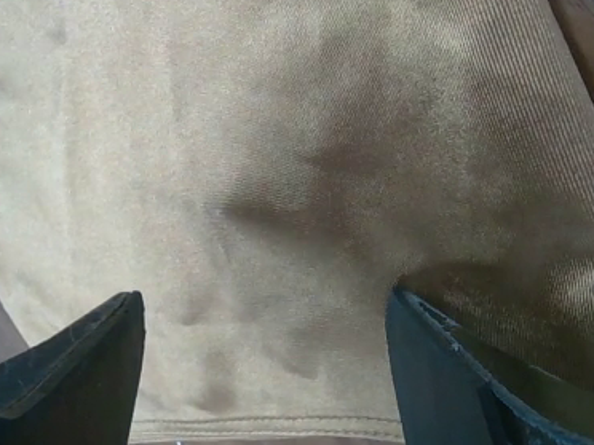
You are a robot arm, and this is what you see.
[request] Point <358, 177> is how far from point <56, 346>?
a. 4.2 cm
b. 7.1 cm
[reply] b
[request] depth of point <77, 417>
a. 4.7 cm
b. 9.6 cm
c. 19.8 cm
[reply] b
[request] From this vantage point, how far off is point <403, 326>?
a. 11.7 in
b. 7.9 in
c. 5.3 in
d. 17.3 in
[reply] c
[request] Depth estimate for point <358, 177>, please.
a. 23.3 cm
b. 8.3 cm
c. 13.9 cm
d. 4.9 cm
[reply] c
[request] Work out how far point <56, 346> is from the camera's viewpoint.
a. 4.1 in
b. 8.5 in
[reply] a
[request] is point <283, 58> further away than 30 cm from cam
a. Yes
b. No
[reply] b
